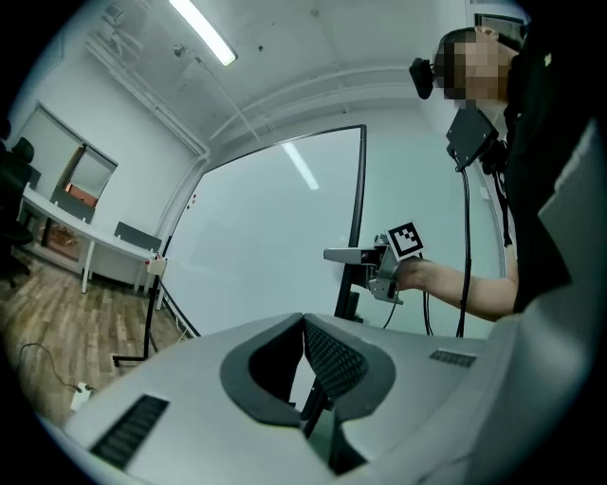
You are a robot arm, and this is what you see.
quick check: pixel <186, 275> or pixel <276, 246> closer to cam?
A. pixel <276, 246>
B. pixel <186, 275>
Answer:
A
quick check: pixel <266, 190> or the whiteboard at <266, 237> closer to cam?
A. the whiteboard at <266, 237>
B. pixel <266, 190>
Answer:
A
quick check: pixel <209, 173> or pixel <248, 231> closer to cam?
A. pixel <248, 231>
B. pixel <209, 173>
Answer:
A
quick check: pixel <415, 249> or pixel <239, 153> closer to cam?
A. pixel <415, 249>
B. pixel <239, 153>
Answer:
A
